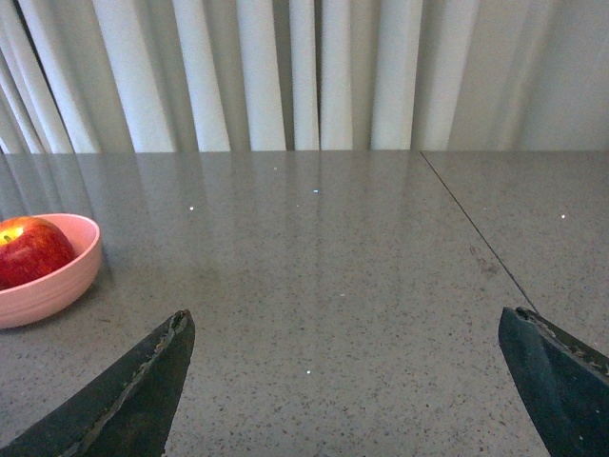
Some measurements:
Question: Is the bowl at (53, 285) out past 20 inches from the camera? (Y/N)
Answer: N.

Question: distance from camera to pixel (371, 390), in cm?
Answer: Approximately 26.1 centimeters.

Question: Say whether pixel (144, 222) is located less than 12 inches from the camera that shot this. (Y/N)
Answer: N.

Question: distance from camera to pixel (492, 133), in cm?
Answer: Approximately 73.5 centimeters.

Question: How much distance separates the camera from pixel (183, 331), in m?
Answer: Approximately 0.092 meters.

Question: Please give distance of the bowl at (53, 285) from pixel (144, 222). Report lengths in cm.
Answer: Approximately 19.9 centimeters.

